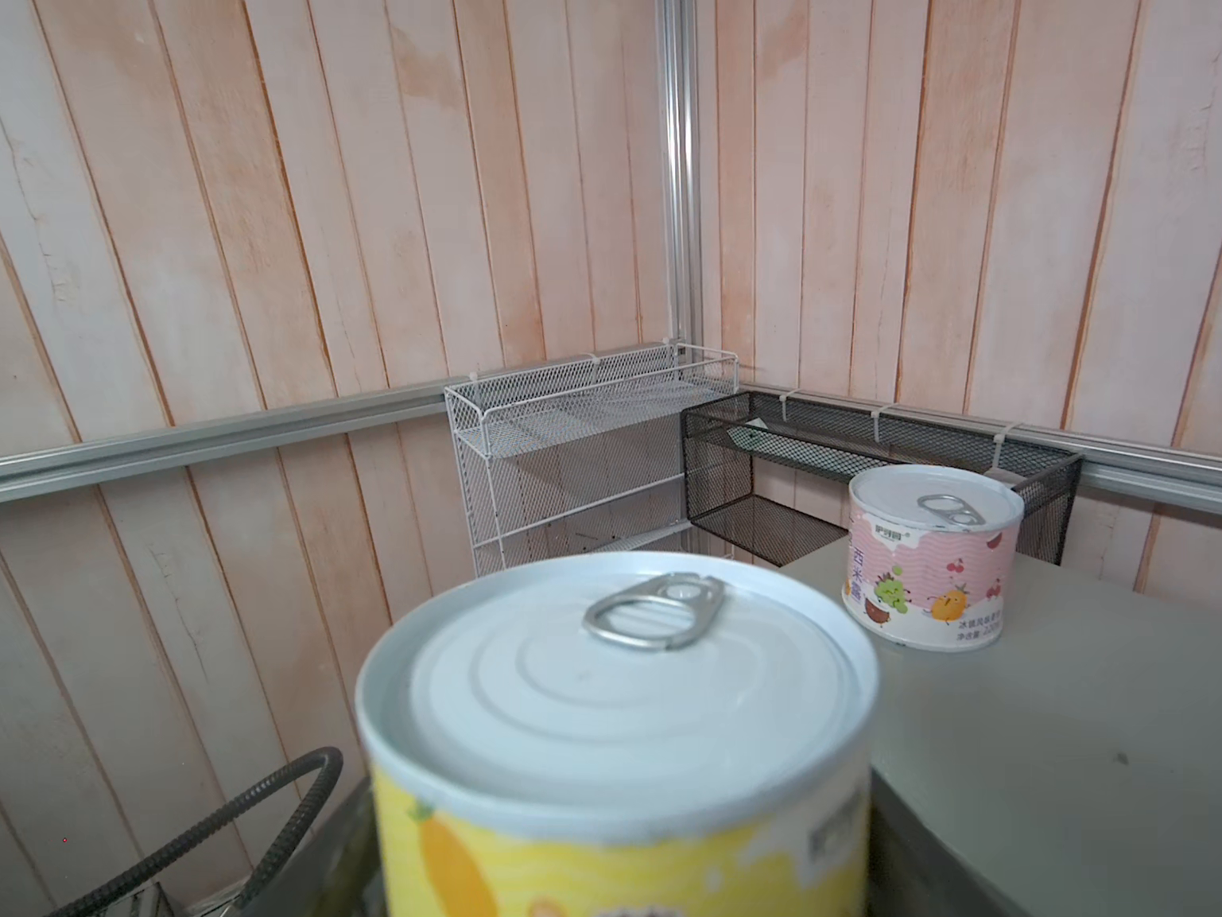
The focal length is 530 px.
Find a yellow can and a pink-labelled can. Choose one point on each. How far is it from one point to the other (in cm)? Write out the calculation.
Yellow can: pixel (614, 713), depth ≈ 7.3 cm
Pink-labelled can: pixel (932, 518), depth ≈ 24.4 cm
Difference across the image ≈ 14.7 cm
Depth difference = 24.4 - 7.3 = 17.1 cm
Distance = √(difference across the image² + depth difference²) = √(14.7² + 17.1²) = 22.5 cm
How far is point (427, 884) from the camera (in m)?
0.060
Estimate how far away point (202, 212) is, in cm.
47.1
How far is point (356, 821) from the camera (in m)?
0.073
